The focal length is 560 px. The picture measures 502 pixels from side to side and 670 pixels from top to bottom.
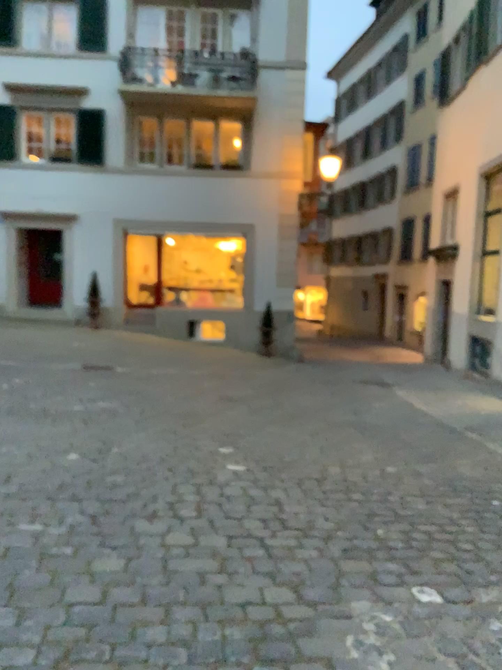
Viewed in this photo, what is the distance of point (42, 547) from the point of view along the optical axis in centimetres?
270

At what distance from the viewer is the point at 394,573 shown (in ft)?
9.08

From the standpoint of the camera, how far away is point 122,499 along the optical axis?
3.40 meters

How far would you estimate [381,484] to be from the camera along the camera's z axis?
13.9 feet

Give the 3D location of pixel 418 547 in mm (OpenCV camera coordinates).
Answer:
(935, 1216, 3117)

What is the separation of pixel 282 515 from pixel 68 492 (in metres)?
1.32

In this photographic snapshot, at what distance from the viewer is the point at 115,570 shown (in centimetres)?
253

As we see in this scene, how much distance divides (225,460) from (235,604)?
82.5 inches

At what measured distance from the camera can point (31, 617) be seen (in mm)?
2148

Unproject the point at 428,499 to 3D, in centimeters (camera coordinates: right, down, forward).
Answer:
(126, 121, 395)

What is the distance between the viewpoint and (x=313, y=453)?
4883 mm

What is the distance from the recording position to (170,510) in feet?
10.9

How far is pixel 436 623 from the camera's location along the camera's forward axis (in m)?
2.38

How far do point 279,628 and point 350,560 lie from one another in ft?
2.51

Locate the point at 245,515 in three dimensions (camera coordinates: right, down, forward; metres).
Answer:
(-0.02, 1.12, 3.34)
